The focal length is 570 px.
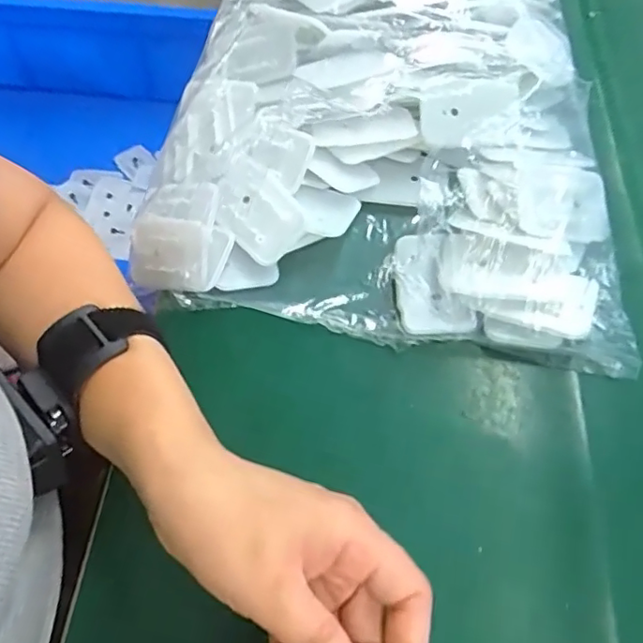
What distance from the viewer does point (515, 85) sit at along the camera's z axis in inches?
13.82

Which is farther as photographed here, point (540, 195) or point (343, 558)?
point (540, 195)

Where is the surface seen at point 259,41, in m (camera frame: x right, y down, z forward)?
(-0.044, -0.199, 0.391)

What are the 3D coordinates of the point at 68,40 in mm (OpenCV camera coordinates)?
(-335, -372, 721)

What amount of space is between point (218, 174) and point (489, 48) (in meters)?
0.189

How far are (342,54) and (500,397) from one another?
0.244m

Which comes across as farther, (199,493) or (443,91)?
(443,91)

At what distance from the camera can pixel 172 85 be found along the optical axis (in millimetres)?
730

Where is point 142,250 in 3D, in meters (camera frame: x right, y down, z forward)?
(-0.116, -0.046, 0.362)

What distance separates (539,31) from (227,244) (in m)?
0.256

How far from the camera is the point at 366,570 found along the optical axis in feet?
0.743

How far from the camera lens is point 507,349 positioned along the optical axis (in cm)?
32.0

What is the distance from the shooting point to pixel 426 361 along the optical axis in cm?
32.7

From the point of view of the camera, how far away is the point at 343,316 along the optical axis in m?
0.342

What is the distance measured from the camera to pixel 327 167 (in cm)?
36.5

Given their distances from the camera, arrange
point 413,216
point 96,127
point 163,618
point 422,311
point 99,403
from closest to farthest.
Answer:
point 99,403, point 163,618, point 422,311, point 413,216, point 96,127

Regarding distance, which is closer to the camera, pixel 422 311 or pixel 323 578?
pixel 323 578

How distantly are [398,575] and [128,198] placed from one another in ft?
1.904

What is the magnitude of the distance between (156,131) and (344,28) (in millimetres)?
493

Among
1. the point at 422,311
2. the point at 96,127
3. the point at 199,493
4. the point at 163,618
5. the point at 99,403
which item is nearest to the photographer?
the point at 199,493

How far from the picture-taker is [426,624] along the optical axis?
0.738 ft

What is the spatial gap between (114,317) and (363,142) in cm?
19.1

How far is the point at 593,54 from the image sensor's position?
41.6cm
